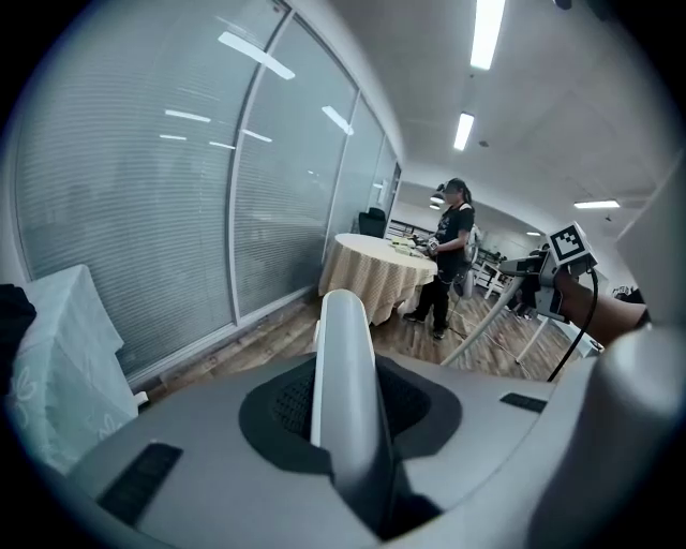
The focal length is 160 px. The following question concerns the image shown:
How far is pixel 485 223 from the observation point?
3.578 metres

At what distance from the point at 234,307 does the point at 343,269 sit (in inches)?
33.85

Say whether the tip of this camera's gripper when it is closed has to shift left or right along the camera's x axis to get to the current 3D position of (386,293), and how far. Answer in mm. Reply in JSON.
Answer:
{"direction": "right", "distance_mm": 292}

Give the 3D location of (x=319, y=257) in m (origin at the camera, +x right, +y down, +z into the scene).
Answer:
(-0.295, -0.183, 1.879)

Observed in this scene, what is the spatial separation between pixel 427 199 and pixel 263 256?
4.589m

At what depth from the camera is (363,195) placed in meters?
2.269

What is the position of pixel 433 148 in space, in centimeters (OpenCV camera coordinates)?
(229.2, -324.6, 327.8)

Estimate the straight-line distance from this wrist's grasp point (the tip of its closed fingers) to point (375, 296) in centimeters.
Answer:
108.5

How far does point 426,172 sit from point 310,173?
3.880m

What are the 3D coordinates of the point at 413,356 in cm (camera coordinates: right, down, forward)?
(59.6, 72.9, 127.0)

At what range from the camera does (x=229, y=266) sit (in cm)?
90.3

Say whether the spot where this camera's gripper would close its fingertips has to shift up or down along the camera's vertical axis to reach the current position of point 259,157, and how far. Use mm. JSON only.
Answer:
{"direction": "up", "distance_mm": 758}

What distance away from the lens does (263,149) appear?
783 mm

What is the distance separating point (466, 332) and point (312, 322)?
188.4 centimetres

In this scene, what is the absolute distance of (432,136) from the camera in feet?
10.125

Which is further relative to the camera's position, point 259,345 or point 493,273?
point 493,273

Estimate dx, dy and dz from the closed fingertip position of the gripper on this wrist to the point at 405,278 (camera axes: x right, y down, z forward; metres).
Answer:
(0.426, -0.019, 1.011)

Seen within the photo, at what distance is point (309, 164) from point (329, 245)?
0.961 m

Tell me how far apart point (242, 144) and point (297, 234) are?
0.821 meters

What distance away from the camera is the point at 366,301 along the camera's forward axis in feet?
3.978

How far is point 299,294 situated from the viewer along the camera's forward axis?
5.729 feet

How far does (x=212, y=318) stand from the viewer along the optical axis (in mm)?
898

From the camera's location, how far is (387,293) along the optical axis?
1.152 meters

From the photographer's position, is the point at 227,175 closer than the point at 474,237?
Yes

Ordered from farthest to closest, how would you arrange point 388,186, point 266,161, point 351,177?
1. point 388,186
2. point 351,177
3. point 266,161

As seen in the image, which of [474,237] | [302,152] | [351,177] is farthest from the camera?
[351,177]

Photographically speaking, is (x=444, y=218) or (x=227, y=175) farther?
(x=444, y=218)
